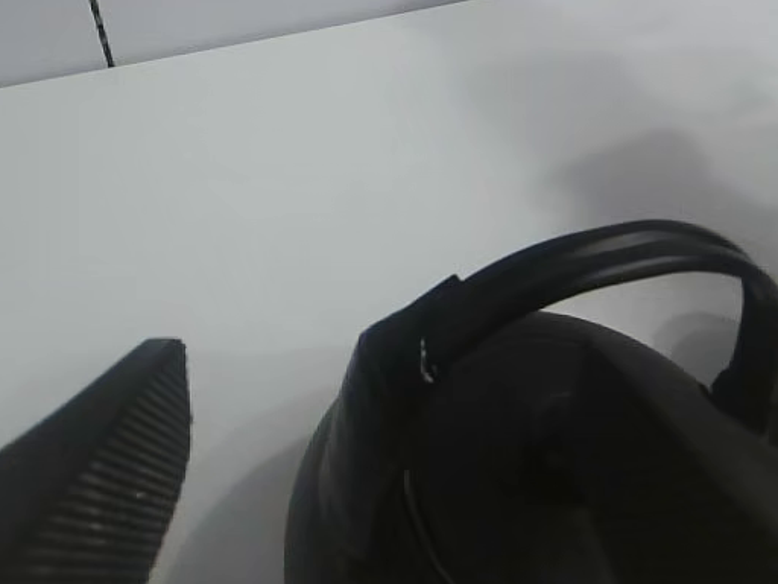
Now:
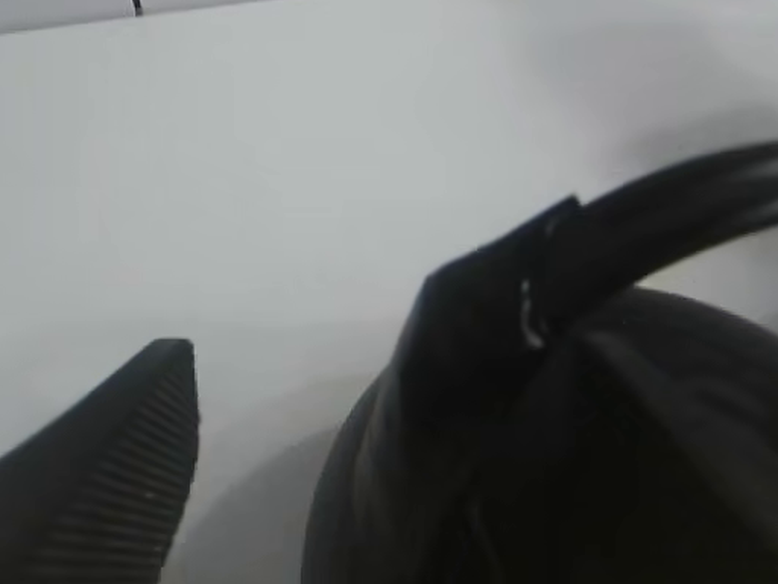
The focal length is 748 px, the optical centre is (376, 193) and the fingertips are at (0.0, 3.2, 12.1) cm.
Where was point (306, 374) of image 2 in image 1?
[281, 393]
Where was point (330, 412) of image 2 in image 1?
[303, 424]
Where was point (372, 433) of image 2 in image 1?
[330, 444]
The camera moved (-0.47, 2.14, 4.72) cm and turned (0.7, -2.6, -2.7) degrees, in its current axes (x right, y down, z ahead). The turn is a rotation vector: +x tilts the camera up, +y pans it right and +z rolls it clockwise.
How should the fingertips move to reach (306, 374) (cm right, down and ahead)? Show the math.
In image 1: (281, 393)
Lens distortion: small
With the camera's turn undone = (281, 393) rotated by (-0.7, 2.6, 2.7) degrees = (306, 398)
Parallax in y = 398 − 374 = 24 px
Pixels from centre = 398 − 193 = 205 px
Depth = (focal length × move down − pixels from centre × move ahead) / parallax = (748 × 2.14 − 205 × 4.72) / 24 = (1600.72 − 967.6) / 24 = 633.12 / 24 = 26.4 cm
Right of the camera = (x − centre x) × depth / focal length = (306 − 376) × 26.4 / 748 = -2.5 cm
Down from the camera = (y − centre y) × depth / focal length = (374 − 193) × 26.4 / 748 = 6.4 cm
Offset = (right, down, depth) − fingertips = (-2.5, 6.4, 26.4) − (0.0, 3.2, 12.1) = (-2.5, 3.2, 14.3) cm
Between the fingers? no
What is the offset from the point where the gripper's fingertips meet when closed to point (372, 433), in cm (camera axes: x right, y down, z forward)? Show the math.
In image 1: (330, 444)
Lens distortion: small
With the camera's turn undone = (330, 444) rotated by (-0.7, 2.6, 2.7) degrees = (352, 452)
Parallax in x = 352 − 372 = -20 px
Pixels from centre = 352 − 376 = -24 px
Depth = (focal length × move right − pixels from centre × move ahead) / parallax = (748 × (-0.47) − (-24) × 4.72) / (-20) = (-351.56 − (-113.28)) / (-20) = -238.28 / (-20) = 11.9 cm
Right of the camera = (x − centre x) × depth / focal length = (372 − 376) × 11.9 / 748 = -0.1 cm
Down from the camera = (y − centre y) × depth / focal length = (433 − 193) × 11.9 / 748 = 3.8 cm
Offset = (right, down, depth) − fingertips = (-0.1, 3.8, 11.9) − (0.0, 3.2, 12.1) = (-0.1, 0.6, -0.2) cm
Between the fingers? yes
